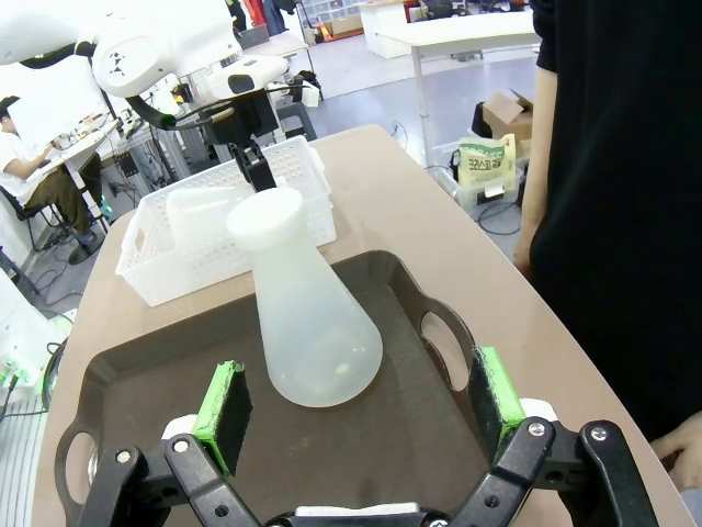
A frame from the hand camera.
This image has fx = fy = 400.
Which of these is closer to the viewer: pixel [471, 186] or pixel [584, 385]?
pixel [584, 385]
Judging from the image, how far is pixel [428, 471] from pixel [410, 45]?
1.65 m
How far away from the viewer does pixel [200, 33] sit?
0.35 m
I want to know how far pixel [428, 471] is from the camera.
0.26 m
